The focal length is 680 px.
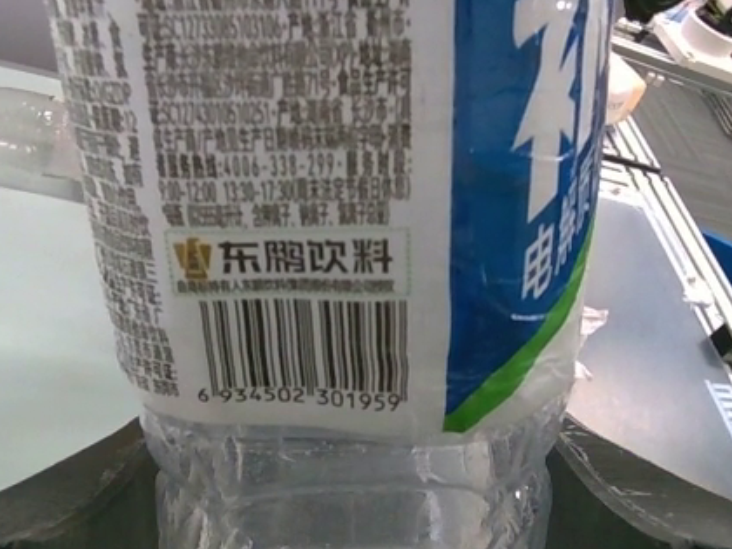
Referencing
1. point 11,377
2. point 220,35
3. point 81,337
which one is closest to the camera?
point 220,35

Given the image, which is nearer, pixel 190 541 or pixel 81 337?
pixel 190 541

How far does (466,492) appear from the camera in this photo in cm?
9.1

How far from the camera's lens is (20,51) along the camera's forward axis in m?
0.708

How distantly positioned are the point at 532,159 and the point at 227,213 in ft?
0.107

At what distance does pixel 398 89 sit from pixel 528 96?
0.043 ft

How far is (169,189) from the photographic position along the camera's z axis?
73 mm

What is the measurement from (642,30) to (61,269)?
47.08 inches

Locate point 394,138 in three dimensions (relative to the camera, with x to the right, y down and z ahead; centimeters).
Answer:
(0.3, -1.4, 6.9)

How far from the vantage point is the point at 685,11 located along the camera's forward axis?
131.3 centimetres

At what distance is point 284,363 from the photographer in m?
0.079

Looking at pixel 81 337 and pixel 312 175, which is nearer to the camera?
pixel 312 175

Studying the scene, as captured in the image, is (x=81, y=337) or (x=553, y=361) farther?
(x=81, y=337)

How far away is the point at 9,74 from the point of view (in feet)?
2.109

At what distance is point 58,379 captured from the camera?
1.488ft

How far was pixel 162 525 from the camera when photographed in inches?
3.87

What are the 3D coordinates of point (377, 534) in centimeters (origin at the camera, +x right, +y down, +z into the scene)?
(0.2, 3.6, 9.2)

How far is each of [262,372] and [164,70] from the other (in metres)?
0.035

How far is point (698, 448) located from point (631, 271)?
229mm

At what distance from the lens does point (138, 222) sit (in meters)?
0.074

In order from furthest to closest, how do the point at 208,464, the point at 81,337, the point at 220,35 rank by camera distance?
the point at 81,337
the point at 208,464
the point at 220,35

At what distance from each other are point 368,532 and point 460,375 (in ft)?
0.095

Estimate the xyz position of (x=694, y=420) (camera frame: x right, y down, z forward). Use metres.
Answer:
(0.316, 0.141, 0.645)
